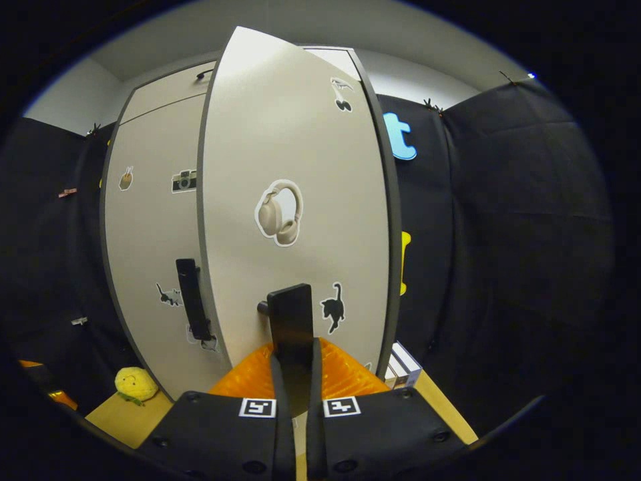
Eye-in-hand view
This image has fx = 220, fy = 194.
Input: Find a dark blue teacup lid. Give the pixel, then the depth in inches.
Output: There isn't a dark blue teacup lid in this view.
Input: Where in the image do you see a handle, and how far from the camera (in inches)?
Output: (x=290, y=313), 4.8 inches
